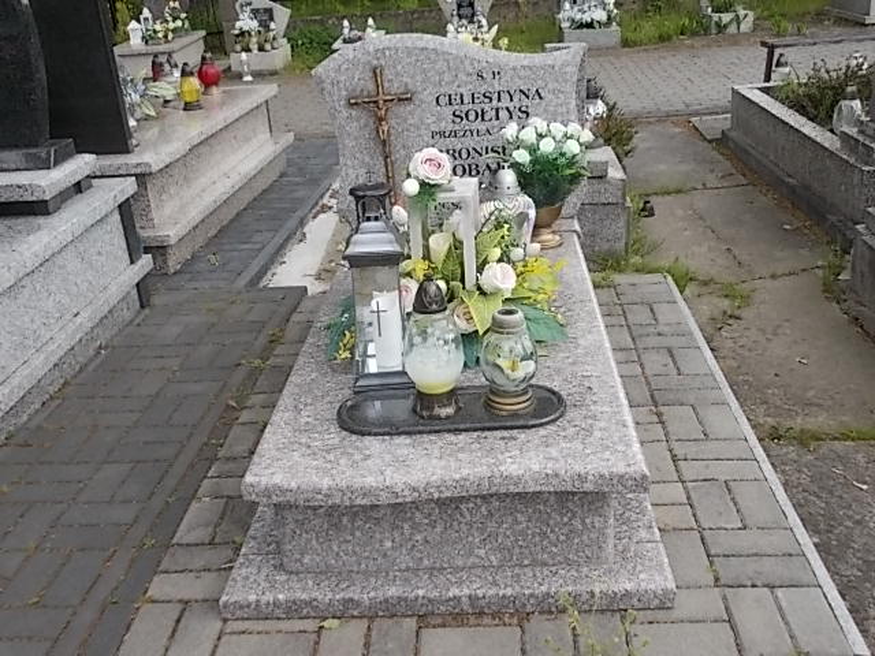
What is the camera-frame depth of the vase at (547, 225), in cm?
322.8
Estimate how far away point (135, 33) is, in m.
10.147
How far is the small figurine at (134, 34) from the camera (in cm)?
1022.2
